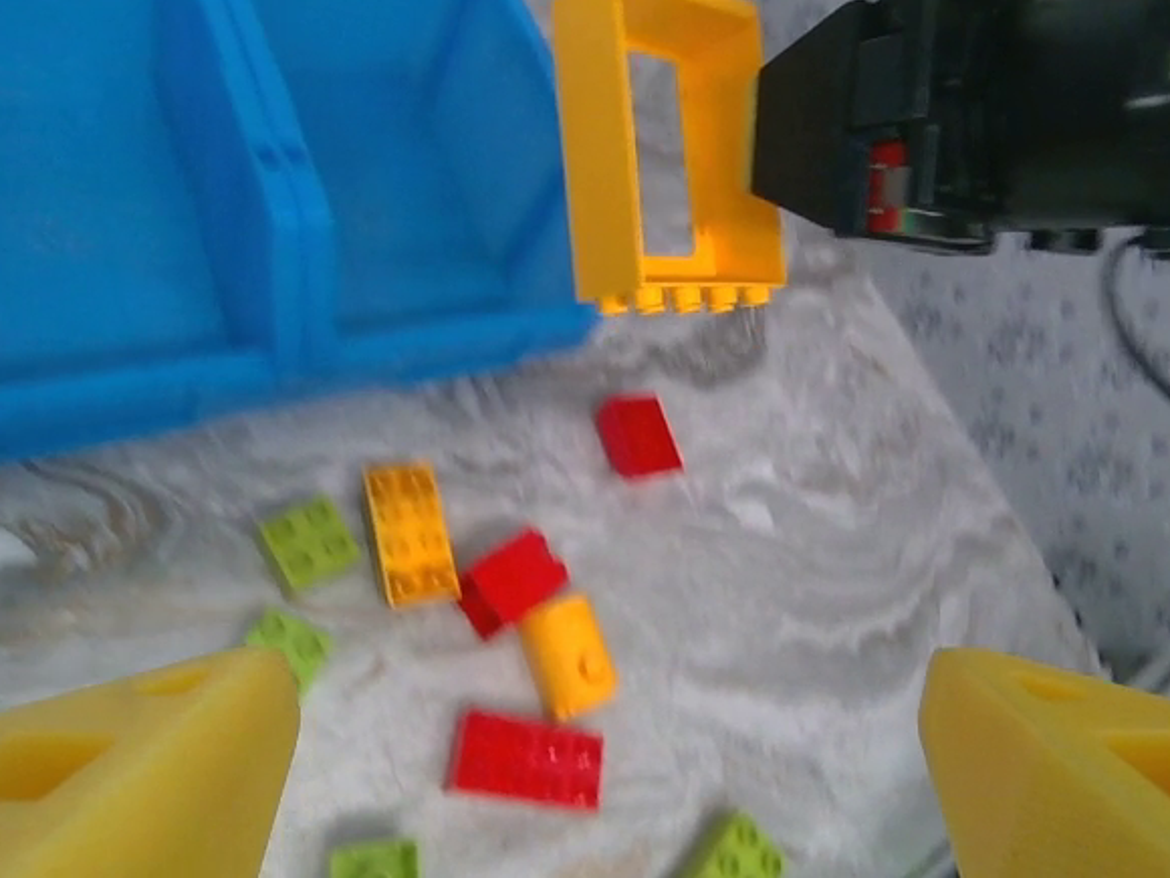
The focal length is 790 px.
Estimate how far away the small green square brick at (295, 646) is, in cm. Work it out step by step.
True size: about 3.2 cm
Edge pixels: (263, 615), (320, 670)
Size in pixels = sqrt((320 - 263)^2 + (670 - 615)^2) = 79 px
Depth = focal length * true size / size in pixels = 790 * 3.2 / 79 = 32.0 cm
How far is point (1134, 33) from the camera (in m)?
0.155
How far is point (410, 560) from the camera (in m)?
0.346
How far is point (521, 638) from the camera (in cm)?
36.5
